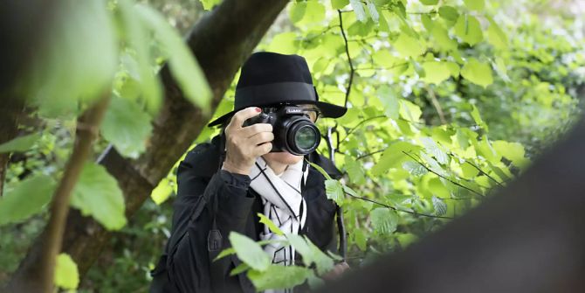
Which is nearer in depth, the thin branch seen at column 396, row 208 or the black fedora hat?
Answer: the thin branch
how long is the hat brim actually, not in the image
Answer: ~0.34 m
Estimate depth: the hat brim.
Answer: ~2.28 m
